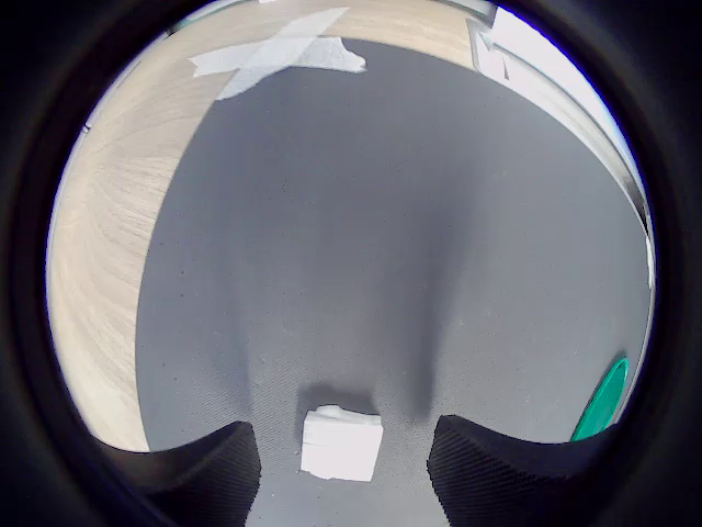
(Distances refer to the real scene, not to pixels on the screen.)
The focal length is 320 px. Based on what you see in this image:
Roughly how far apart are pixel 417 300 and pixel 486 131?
74mm

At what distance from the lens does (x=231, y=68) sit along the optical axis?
10.5 cm

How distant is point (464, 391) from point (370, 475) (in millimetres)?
45

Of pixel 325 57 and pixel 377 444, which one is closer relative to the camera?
pixel 377 444

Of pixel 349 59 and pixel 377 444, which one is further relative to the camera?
pixel 349 59

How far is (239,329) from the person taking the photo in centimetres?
9.4

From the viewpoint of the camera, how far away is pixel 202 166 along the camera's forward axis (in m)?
0.099

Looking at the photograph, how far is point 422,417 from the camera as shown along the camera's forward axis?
90 millimetres

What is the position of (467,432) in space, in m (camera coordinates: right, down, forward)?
(0.029, 0.041, 0.063)

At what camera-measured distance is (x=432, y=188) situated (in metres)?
0.097

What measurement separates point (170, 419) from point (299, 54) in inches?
7.04

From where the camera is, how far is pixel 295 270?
0.095 meters

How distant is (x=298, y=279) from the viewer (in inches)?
3.74

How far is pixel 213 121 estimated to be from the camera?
102 mm

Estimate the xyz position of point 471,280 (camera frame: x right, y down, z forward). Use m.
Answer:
(0.038, 0.003, 0.095)

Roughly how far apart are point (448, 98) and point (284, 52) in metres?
0.083

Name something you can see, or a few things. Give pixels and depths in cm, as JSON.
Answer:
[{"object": "terminal", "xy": [342, 443], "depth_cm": 8.1}]
